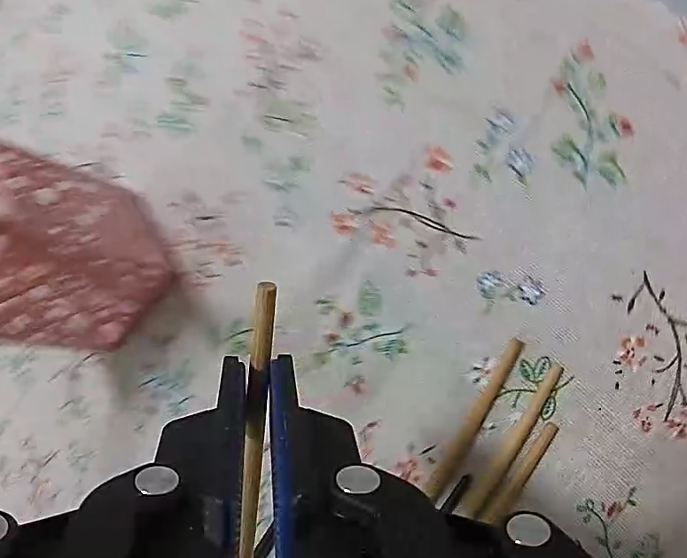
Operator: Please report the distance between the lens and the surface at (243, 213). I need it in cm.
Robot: 24.7 cm, roughly.
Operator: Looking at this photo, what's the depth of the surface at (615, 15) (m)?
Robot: 0.174 m from the camera.
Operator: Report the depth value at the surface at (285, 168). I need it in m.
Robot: The depth is 0.239 m.
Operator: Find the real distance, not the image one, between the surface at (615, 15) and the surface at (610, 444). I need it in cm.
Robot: I get 15.3 cm.
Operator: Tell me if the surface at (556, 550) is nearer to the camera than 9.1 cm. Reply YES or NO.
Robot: YES.
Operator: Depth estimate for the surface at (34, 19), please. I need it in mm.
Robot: It's 392 mm away.
